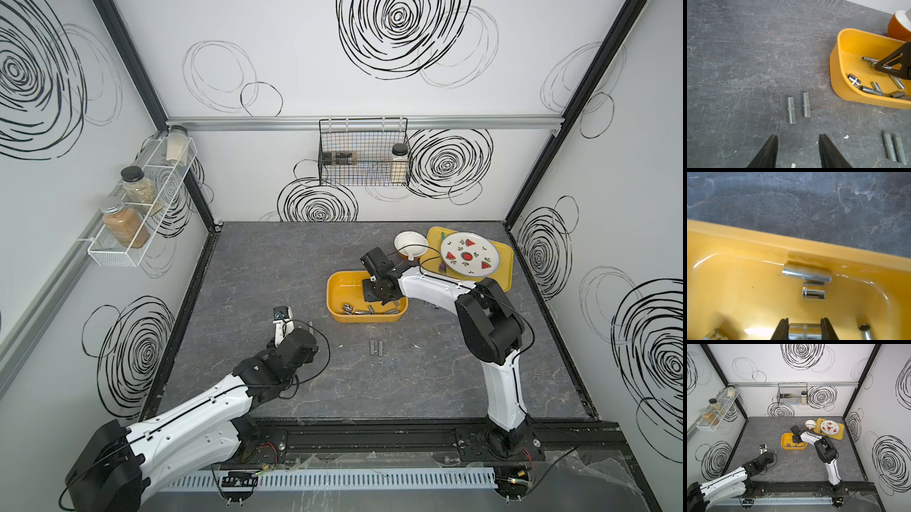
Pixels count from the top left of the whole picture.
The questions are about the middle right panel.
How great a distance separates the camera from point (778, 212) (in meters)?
0.13

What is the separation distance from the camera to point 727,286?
0.411 feet

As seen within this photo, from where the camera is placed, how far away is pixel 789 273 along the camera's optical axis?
108mm

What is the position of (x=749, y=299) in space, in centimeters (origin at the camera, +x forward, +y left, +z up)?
(12.2, 5.2, -4.3)

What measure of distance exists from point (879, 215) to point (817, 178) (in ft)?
0.24

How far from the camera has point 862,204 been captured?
0.379ft

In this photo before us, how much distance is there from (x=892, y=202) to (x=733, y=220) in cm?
16.9

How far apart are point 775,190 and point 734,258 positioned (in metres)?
0.08

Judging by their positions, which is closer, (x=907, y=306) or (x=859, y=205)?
(x=907, y=306)

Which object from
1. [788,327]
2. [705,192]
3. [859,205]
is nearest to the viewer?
[788,327]

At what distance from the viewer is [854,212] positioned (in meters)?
0.12

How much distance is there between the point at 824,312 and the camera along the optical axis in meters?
0.11

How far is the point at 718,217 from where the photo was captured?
0.14 metres

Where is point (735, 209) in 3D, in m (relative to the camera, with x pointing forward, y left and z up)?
(0.133, 0.071, 0.048)

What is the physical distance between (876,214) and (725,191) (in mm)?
166

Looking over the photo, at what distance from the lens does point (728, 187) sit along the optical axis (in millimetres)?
135

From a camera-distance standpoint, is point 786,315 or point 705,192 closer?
point 786,315
